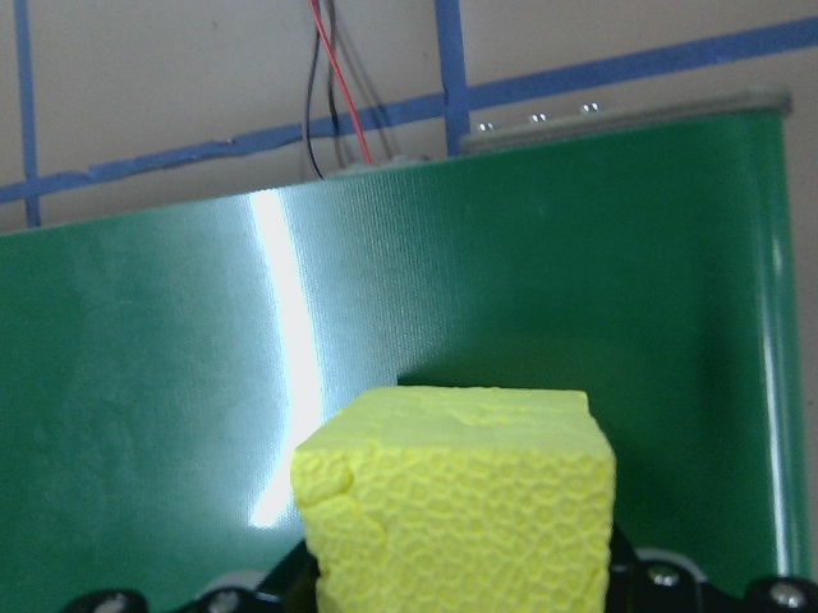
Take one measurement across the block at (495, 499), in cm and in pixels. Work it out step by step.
Physical span ≈ 6.3 cm
Edges: (293, 499), (614, 499)
Span in pixels = 614 − 293 = 321 px
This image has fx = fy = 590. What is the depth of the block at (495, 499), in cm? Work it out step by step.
Depth = focal length × physical span ÷ span in pixels = 590 × 6.3 ÷ 321 = 11.6 cm
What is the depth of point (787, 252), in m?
0.146
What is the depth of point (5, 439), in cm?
22.9
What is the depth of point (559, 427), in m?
0.126
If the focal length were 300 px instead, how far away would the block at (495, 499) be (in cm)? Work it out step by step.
Depth = focal length × physical span ÷ span in pixels = 300 × 6.3 ÷ 321 = 5.9 cm
